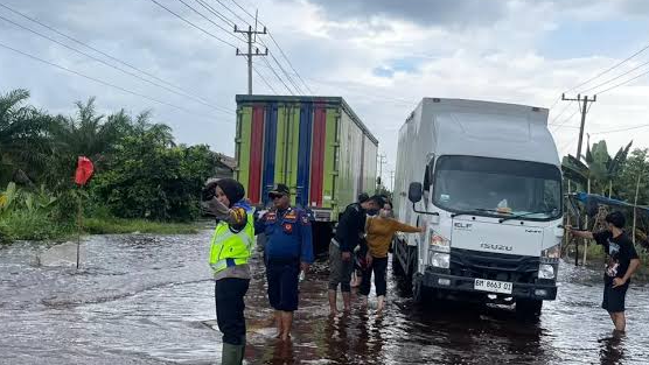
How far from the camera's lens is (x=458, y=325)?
11.1 m

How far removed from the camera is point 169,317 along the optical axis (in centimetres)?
1032

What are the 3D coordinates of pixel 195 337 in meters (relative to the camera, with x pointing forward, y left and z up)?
(9.06, 1.48, -1.78)

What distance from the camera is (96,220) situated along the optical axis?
25070mm

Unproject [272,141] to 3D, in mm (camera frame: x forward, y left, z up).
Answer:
(17799, 1172, 922)

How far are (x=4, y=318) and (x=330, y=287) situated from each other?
431cm

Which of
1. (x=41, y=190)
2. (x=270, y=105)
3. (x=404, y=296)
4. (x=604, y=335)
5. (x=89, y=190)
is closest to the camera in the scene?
(x=604, y=335)

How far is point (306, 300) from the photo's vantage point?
1265cm

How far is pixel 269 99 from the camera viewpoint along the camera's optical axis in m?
17.7

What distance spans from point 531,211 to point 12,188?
15.5 meters

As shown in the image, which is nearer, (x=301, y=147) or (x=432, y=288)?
(x=432, y=288)

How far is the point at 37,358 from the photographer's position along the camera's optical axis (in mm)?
7506

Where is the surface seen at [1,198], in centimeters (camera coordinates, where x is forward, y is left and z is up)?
(2124, 872, -44)

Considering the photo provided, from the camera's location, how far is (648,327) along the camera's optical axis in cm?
1231

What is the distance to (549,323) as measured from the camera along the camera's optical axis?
12.0m

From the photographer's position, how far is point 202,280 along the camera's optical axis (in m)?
14.7

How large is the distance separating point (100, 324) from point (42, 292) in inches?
115

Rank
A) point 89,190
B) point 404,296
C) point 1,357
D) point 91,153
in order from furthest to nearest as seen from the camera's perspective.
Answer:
1. point 91,153
2. point 89,190
3. point 404,296
4. point 1,357

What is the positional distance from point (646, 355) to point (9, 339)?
24.4ft

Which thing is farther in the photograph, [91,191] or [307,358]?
[91,191]

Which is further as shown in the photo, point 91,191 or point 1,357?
point 91,191

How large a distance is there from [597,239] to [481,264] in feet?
5.64

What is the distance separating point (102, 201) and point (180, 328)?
20.6 metres
